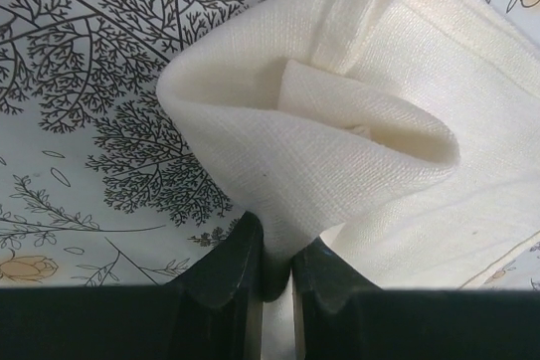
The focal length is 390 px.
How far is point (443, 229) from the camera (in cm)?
19.9
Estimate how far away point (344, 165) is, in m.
0.116
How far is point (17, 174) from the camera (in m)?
0.119
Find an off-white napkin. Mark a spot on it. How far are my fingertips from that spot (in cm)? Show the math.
Where the fingertips would meet: pixel (278, 217), depth ≈ 14.9 cm
Off-white napkin: pixel (370, 101), depth ≈ 12.7 cm
Ahead = object depth - fingertip depth = 12.7 - 14.9 = -2.2 cm
Right of the fingertips ≈ 3.0 cm
Down from the fingertips ≈ -4.0 cm
Straight-line distance = √(ahead² + right² + down²) = √((-2.2)² + 3.0² + (-4.0)²) = 5.5 cm
